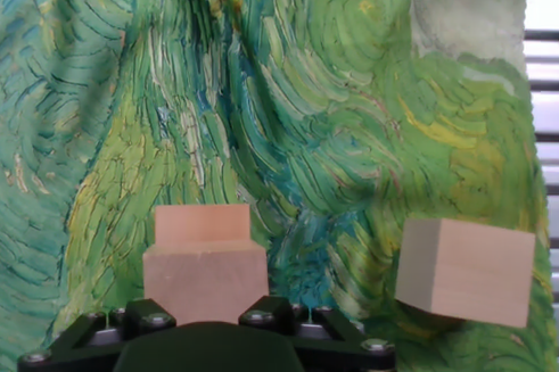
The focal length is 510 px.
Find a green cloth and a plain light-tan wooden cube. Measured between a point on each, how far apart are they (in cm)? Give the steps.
Green cloth: pixel (142, 85), depth ≈ 37.6 cm
Plain light-tan wooden cube: pixel (467, 259), depth ≈ 31.7 cm
Difference across the image ≈ 23.8 cm
Depth difference = 37.6 - 31.7 = 5.9 cm
Straight-line distance = √(difference across the image² + depth difference²) = √(23.8² + 5.9²) = 24.5 cm
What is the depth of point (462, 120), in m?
0.382
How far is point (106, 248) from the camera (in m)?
0.363
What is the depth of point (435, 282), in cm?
31.4
